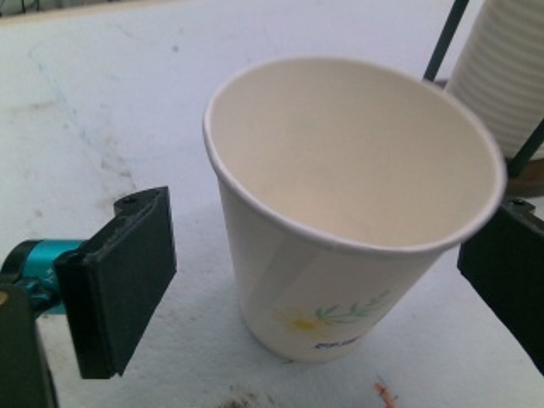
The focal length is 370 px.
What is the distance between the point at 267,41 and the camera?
0.303 meters

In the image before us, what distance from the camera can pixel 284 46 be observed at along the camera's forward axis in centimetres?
29.9

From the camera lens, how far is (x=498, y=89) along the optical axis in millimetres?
181

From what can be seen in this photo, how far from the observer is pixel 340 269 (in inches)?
2.84

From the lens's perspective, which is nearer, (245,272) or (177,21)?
(245,272)

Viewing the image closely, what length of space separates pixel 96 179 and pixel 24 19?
0.697ft

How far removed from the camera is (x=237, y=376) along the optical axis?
4.76 inches

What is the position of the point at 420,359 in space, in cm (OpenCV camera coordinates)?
(5.3, 5.5, 12.9)

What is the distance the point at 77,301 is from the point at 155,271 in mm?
25

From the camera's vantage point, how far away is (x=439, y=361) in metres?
0.129

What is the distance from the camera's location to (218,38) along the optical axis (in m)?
0.301

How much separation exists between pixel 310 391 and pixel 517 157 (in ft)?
0.505

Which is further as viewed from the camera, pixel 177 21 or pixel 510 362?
pixel 177 21

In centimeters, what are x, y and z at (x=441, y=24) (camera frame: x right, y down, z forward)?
(17.2, -18.2, 36.5)

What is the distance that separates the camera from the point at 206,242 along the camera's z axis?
158 millimetres

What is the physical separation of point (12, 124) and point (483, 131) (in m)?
0.227

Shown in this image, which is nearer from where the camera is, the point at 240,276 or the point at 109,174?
the point at 240,276

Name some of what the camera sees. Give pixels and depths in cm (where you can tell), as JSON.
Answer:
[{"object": "white paper cup", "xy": [332, 247], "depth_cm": 6.6}, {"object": "upright paper cup", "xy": [349, 211]}]
